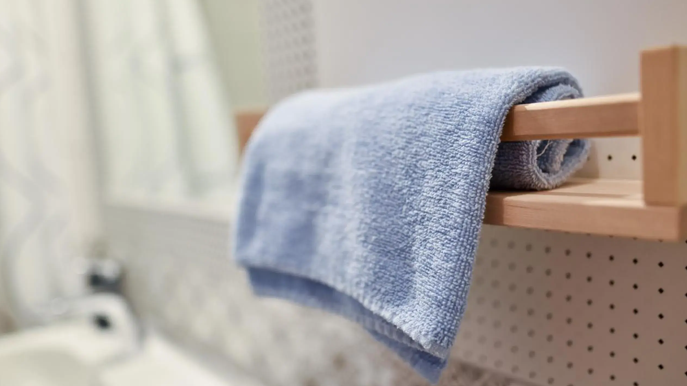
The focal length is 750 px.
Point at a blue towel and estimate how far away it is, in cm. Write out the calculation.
Location: (391, 198)
Endpoints: (253, 284), (575, 82)
Size in the image = sqrt((575 - 253)^2 + (284 - 82)^2) = 380 px
Physical size ≈ 29.2 cm
Depth = focal length * physical size / size in the image = 750 * 29.2 / 380 = 57.6 cm
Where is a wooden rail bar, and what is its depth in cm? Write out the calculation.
Location: (541, 118)
Endpoints: (239, 128), (636, 115)
Size in the image = sqrt((636 - 239)^2 + (128 - 115)^2) = 397 px
Physical size ≈ 24.0 cm
Depth = focal length * physical size / size in the image = 750 * 24.0 / 397 = 45.3 cm
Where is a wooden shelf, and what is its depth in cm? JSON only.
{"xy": [671, 140], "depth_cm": 41.5}
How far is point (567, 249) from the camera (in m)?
0.615
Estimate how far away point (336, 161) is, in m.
0.640
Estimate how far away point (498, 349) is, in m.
0.688
